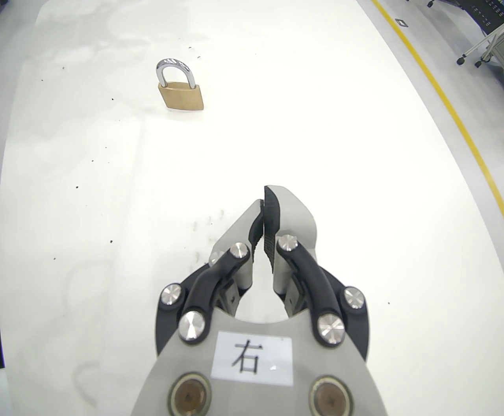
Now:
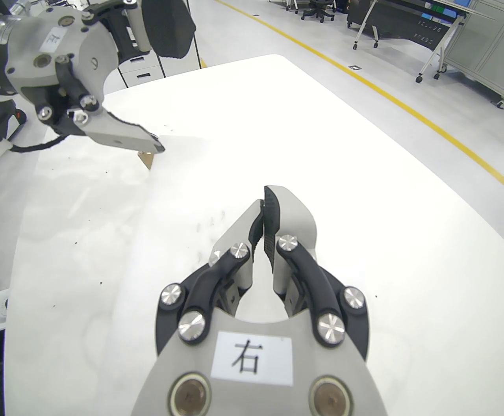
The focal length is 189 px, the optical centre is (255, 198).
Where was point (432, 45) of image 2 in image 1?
[488, 29]
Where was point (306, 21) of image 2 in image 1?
out of view
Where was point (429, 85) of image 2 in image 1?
[468, 71]
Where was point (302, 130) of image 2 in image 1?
[357, 102]
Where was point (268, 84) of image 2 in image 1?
[326, 22]
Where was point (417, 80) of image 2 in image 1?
[458, 61]
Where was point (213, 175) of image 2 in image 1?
[246, 137]
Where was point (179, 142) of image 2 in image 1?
[207, 78]
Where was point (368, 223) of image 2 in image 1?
[400, 232]
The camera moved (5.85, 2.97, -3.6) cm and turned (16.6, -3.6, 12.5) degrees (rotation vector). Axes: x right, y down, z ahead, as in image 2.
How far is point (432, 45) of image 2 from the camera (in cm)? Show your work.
In image 1: (488, 29)
Lens distortion: too large to triangulate
Depth by eye ~ 181.0 cm
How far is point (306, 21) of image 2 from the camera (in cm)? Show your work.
In image 1: out of view, so can't triangulate
Depth by eye ~ 334.4 cm
